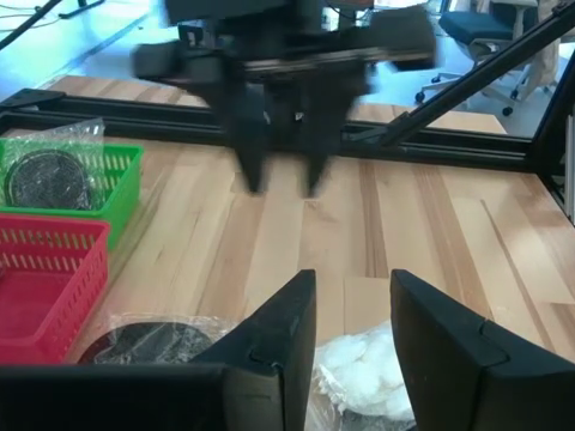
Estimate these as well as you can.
point x=521, y=73 depth (m): 2.501
point x=98, y=164 depth (m): 0.412
point x=479, y=125 depth (m): 0.603
point x=187, y=40 depth (m): 0.234
point x=77, y=54 depth (m): 3.040
